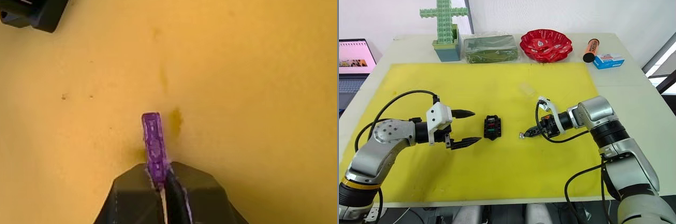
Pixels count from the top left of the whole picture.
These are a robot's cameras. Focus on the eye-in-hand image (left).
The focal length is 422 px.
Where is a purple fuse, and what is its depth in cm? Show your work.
Position in the image: (152, 145)
Opposite edges: (151, 113), (160, 188)
Size in pixels = sqrt((160 - 151)^2 + (188 - 113)^2) = 76 px
Real size: about 1.8 cm
Distance from the camera = focal length * real size / size in pixels = 422 * 1.8 / 76 = 10.0 cm
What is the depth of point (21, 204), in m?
0.153
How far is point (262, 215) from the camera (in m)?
0.084
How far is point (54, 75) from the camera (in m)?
0.143
